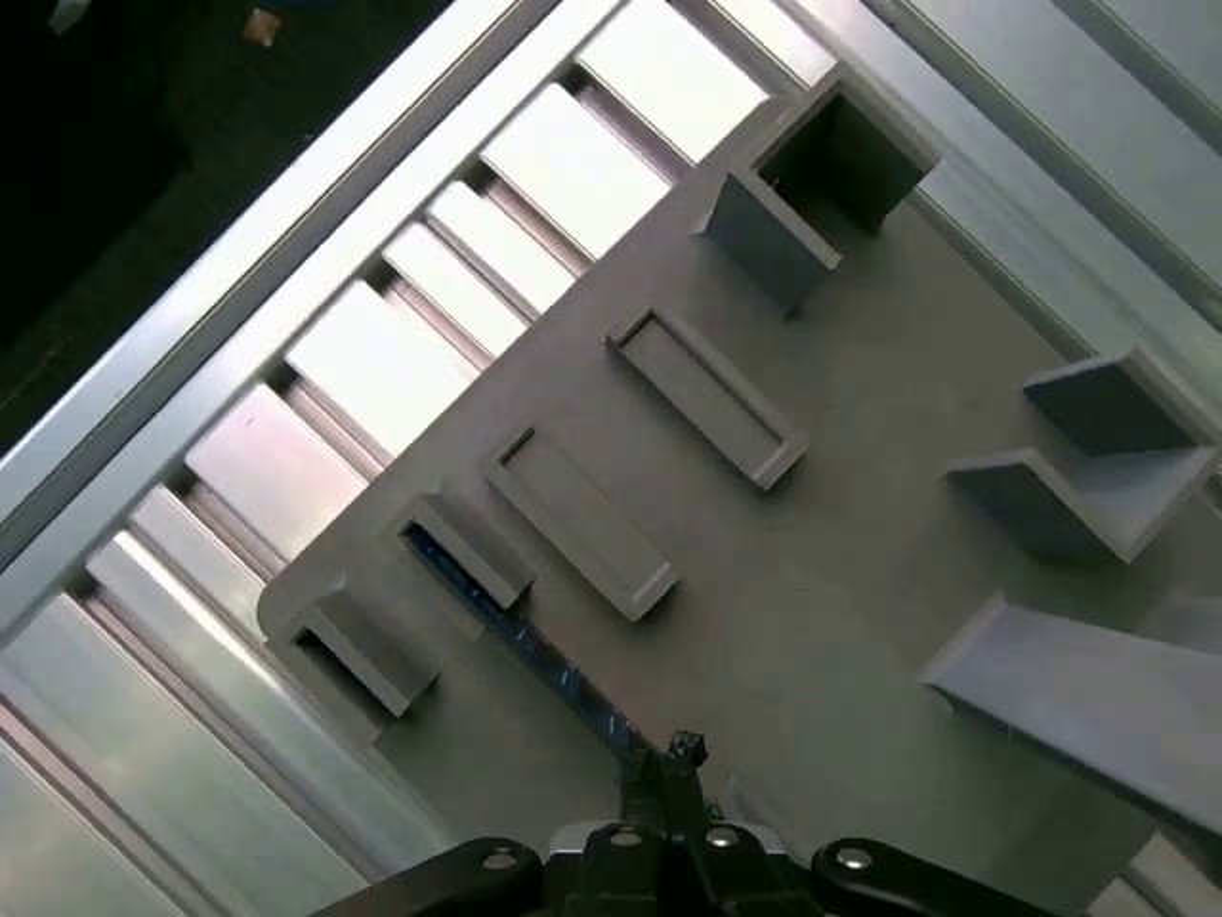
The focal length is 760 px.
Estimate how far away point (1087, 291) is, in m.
0.213
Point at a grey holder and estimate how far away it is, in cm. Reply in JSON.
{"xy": [1096, 520], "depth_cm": 16.6}
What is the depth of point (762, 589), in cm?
20.3
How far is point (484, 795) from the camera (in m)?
0.201
